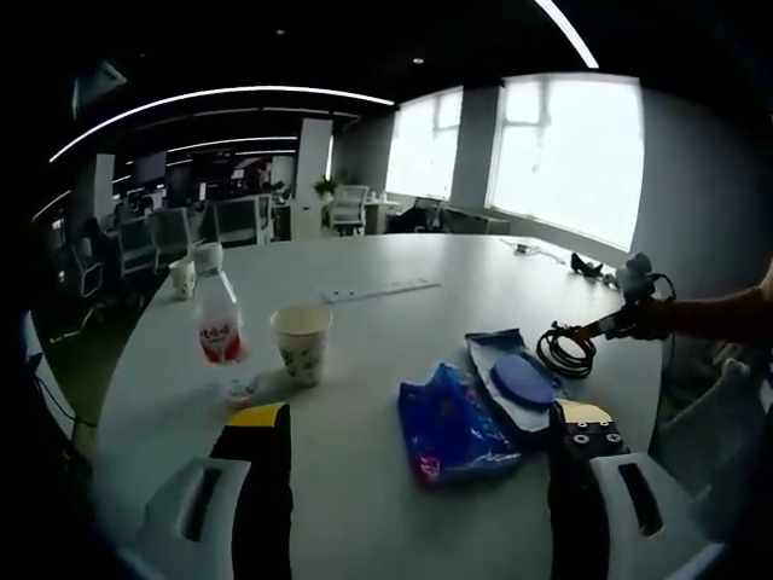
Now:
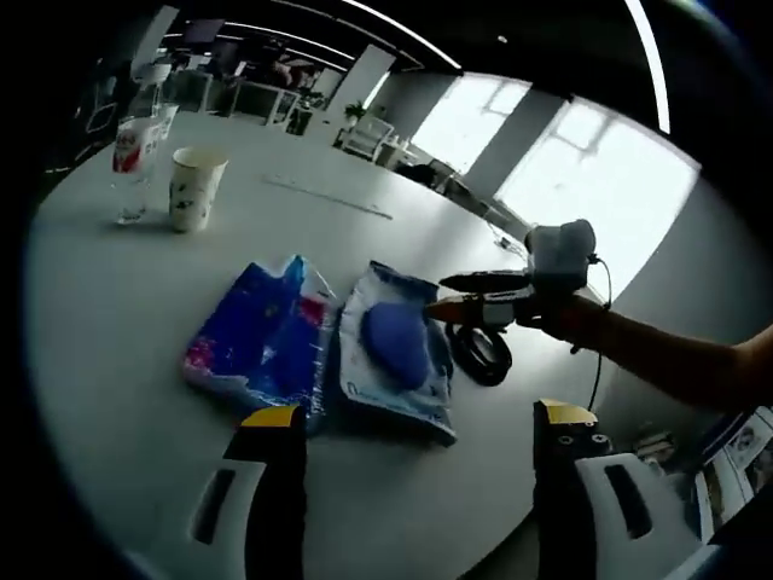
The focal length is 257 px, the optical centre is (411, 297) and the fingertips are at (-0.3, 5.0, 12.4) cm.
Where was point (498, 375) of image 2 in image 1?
[588, 366]
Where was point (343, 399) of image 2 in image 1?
[528, 435]
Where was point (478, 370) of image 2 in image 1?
[573, 370]
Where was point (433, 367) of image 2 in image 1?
[550, 387]
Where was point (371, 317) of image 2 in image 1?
[499, 377]
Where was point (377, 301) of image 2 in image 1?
[492, 363]
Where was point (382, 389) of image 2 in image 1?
[538, 417]
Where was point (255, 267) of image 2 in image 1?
[405, 385]
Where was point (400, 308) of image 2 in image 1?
[507, 359]
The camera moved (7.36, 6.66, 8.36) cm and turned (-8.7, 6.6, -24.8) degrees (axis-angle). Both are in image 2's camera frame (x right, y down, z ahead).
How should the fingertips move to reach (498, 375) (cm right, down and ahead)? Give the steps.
In image 1: (588, 366)
Lens distortion: too large to triangulate
Depth ≈ 30.9 cm
Right of the camera ≈ 11.2 cm
Down from the camera ≈ 10.1 cm
From the fingertips = (right, down, depth) - fingertips = (11.2, 10.1, 30.9) - (-0.3, 5.0, 12.4) = (11.5, 5.1, 18.5) cm
If I closed now, would that point be between the fingertips? no
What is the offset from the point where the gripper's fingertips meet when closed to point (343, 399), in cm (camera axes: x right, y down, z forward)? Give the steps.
In image 1: (528, 435)
Lens distortion: too large to triangulate
Depth ≈ 15.6 cm
Right of the camera ≈ -4.5 cm
Down from the camera ≈ 6.7 cm
From the fingertips = (right, down, depth) - fingertips = (-4.5, 6.7, 15.6) - (-0.3, 5.0, 12.4) = (-4.2, 1.7, 3.2) cm
If I closed now, would that point be between the fingertips? no
